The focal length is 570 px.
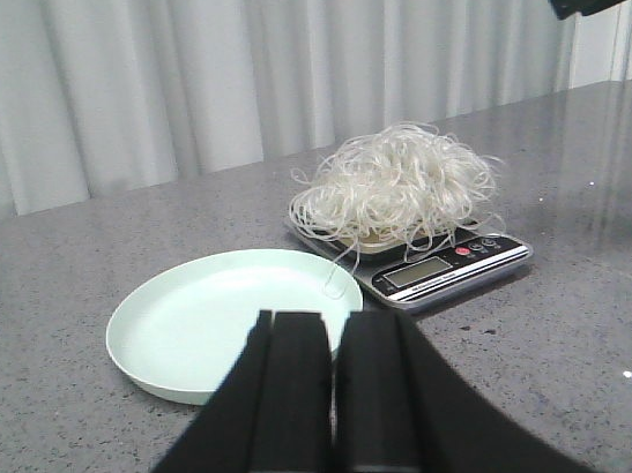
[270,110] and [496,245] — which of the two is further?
[270,110]

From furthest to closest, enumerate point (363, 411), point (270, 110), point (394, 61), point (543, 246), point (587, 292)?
1. point (394, 61)
2. point (270, 110)
3. point (543, 246)
4. point (587, 292)
5. point (363, 411)

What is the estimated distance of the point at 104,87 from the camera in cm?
70.3

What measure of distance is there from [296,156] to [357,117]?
13.6 cm

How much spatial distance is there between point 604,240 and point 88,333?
449 mm

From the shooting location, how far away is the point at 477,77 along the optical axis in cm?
98.2

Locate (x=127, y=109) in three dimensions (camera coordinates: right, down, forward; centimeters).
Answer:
(-23.4, -15.9, 71.5)

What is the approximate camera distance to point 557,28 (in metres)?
1.037

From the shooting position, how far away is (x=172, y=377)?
0.378 m

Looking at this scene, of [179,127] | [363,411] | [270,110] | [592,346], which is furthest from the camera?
[270,110]

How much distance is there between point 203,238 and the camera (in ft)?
1.948

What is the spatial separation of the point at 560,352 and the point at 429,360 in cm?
32.1

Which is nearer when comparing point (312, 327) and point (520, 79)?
point (312, 327)

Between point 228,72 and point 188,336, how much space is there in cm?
44.5

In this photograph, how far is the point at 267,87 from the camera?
0.810 m

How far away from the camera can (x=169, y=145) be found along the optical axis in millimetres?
755

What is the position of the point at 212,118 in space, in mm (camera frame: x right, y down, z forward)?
(-142, -162, 779)

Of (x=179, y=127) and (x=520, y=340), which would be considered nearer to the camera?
(x=520, y=340)

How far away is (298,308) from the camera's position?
0.441 m

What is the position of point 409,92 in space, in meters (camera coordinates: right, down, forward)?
(0.155, -0.238, 0.927)

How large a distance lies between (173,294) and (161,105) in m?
0.348

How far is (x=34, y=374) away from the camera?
40.6 cm

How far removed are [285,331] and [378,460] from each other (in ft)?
0.115
